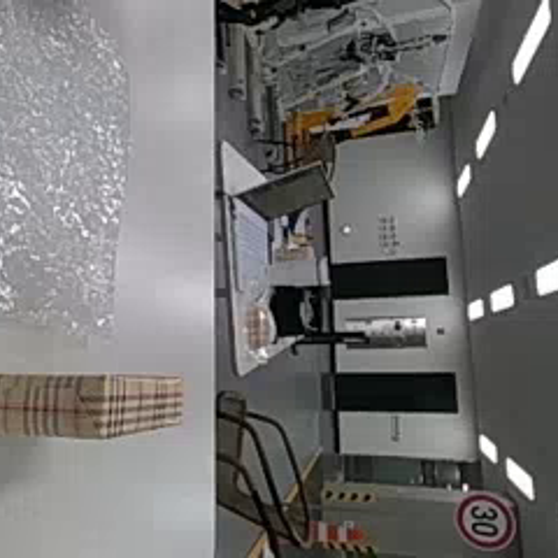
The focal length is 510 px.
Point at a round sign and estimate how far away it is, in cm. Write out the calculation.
Location: (484, 517)
Endpoints: (456, 521), (514, 521)
Size in pixels = 514 - 456 = 58 px
Real size ≈ 45.3 cm
Depth = focal length * real size / size in pixels = 510 * 45.3 / 58 = 398.3 cm
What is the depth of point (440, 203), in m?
9.44
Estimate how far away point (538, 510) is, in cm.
596.4
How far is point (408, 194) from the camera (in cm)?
964.9
